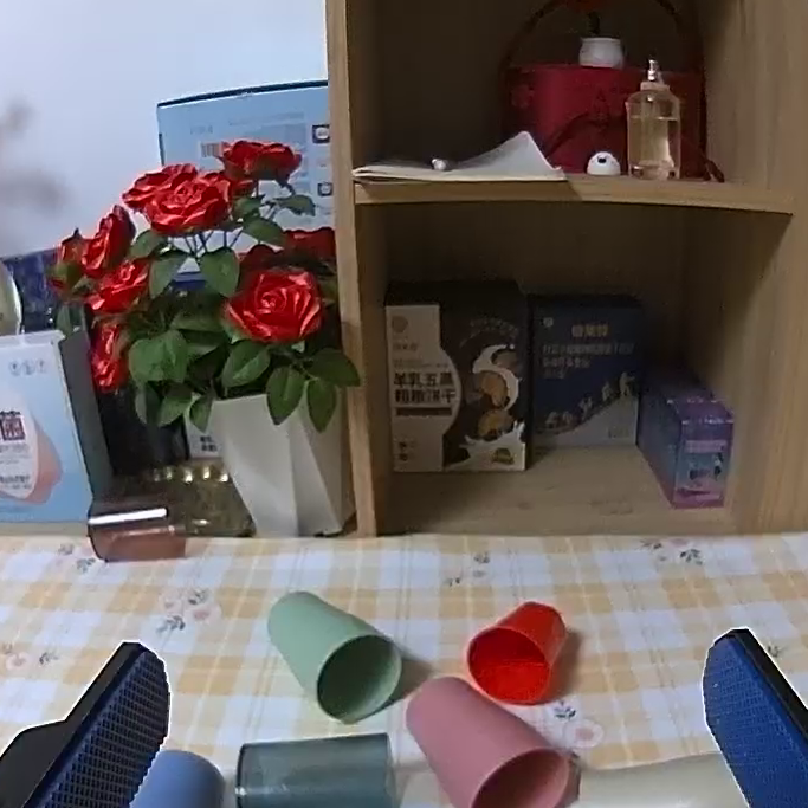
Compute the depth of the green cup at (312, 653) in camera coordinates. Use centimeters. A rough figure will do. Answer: Estimated at 50 cm.
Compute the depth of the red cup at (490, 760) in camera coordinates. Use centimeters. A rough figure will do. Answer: Estimated at 39 cm.
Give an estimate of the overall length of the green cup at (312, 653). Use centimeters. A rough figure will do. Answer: Estimated 12 cm.
